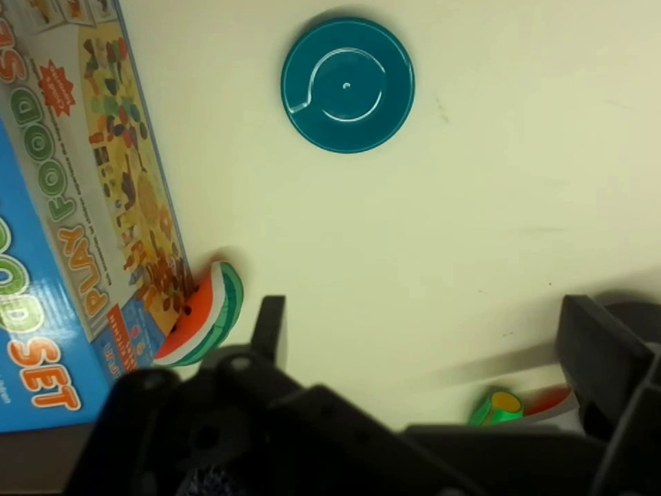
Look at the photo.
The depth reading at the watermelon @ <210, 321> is 449 mm.
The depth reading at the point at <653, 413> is 92 mm.
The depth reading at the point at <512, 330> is 476 mm.
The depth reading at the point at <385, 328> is 487 mm.
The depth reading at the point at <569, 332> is 155 mm.
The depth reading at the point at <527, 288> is 453 mm.
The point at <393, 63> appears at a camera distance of 366 mm.
